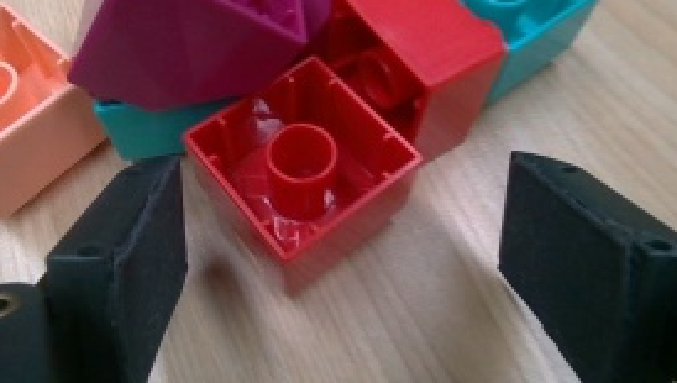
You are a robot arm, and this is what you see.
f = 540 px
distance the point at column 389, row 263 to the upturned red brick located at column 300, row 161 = 2.8 centimeters.
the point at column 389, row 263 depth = 11.2 centimeters.
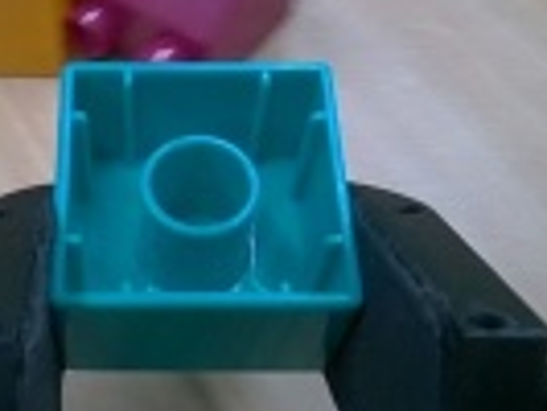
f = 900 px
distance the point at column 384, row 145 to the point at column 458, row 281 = 8.1 centimeters.
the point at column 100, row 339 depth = 8.5 centimeters.
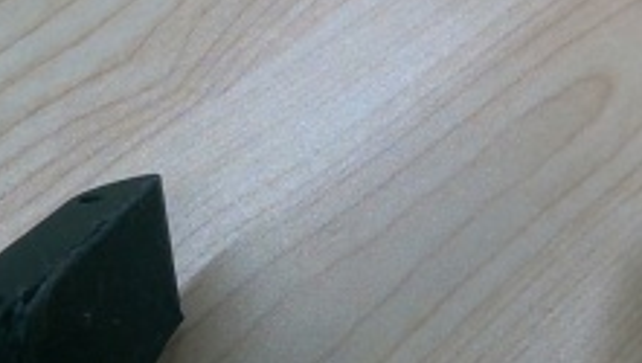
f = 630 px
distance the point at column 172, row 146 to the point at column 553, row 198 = 6.7 centimeters.
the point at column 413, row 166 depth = 10.9 centimeters.
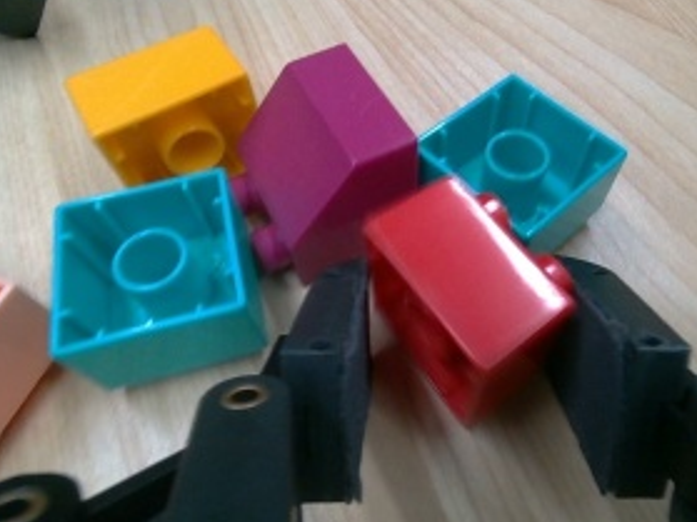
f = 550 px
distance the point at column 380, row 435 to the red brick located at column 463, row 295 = 4.1 centimeters.
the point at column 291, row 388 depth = 6.7 centimeters.
